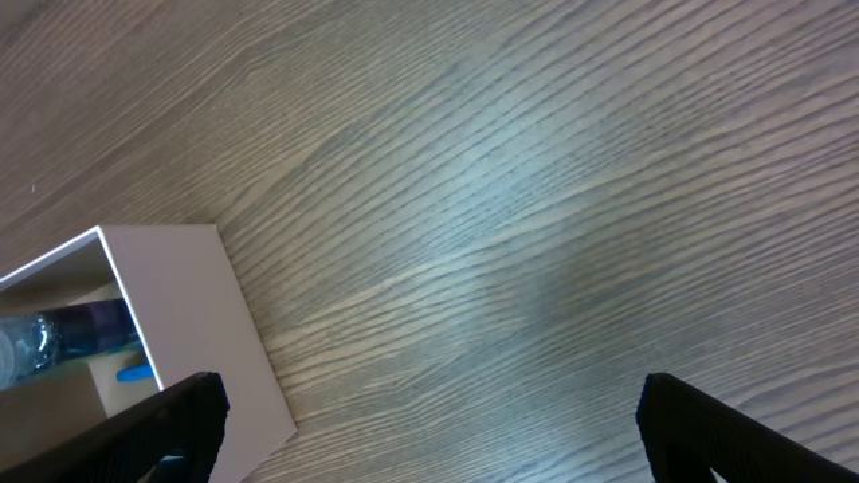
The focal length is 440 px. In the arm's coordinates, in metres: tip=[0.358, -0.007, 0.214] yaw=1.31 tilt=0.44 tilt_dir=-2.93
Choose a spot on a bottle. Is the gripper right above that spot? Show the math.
Bottle: pixel (55, 336)
Where the gripper would land: (492, 277)
Offset right in the image ≈ -0.284 m
Offset up in the image ≈ -0.037 m
Image right, in the arm's axes = (cos(yaw), sin(yaw)) = (cos(1.31), sin(1.31)) = (0.258, 0.966)
Image up, in the arm's axes = (-sin(yaw), cos(yaw)) = (-0.966, 0.258)
Move = offset right · image right + offset up · image up = -0.284 · (0.258, 0.966) + (-0.037) · (-0.966, 0.258) = (-0.038, -0.284) m
Goal = tip + move = (0.358, -0.007) + (-0.038, -0.284) = (0.320, -0.291) m
Length of the move = √((-0.038)² + (-0.284)²) = 0.287 m
Lined up (within 0.02 m)? 0.287 ≥ 0.02, so no
